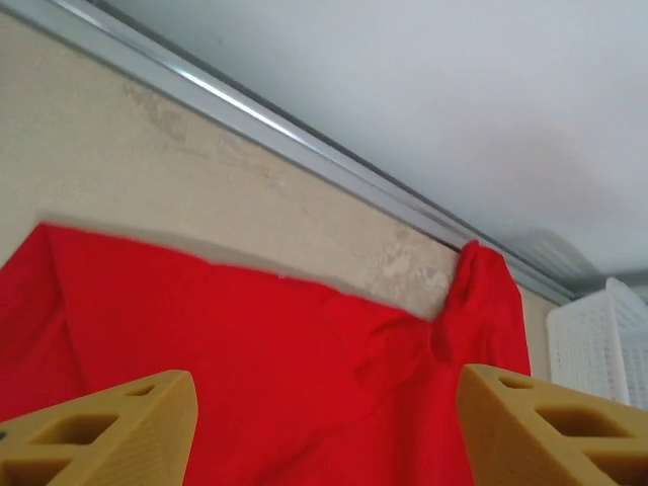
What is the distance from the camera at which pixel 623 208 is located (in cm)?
55.0

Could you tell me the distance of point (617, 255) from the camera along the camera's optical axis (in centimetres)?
69.0

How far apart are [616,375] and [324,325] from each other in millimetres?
422

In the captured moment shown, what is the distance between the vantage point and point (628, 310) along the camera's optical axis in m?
0.635

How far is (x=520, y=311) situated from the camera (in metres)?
0.523

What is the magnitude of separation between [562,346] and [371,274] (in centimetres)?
38.1

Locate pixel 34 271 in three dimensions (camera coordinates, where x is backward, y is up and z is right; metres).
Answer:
(-0.222, -0.018, -0.162)

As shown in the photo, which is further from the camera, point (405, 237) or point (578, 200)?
point (578, 200)

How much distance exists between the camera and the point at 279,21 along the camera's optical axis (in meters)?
0.352

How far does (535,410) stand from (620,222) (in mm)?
663

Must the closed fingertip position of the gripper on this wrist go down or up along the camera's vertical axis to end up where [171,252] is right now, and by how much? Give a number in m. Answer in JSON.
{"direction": "up", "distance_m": 0.026}

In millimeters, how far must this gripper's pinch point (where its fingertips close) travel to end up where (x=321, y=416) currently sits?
239

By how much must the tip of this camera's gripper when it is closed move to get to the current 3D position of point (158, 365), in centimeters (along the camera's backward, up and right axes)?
(-15.3, -4.4, -10.2)

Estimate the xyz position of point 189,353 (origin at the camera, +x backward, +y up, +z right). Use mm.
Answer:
(-260, -75, -86)

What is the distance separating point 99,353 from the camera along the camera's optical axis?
0.751 feet

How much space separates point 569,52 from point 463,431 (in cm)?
37.4

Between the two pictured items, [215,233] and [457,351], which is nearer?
[215,233]

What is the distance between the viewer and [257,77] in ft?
1.352

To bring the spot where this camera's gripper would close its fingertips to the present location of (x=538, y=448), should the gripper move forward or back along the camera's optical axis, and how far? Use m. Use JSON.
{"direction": "back", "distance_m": 0.033}

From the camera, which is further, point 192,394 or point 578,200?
point 578,200

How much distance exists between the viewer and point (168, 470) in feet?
0.259

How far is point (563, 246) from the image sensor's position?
68.3cm

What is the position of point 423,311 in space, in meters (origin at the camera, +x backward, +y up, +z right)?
(-0.441, -0.079, 0.116)

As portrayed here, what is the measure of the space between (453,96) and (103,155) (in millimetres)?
329

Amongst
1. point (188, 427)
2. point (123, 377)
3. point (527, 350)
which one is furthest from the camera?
point (527, 350)

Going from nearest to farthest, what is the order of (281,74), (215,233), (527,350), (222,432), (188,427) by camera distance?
(188,427) → (222,432) → (215,233) → (281,74) → (527,350)

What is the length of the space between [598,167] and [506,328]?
22.7 cm
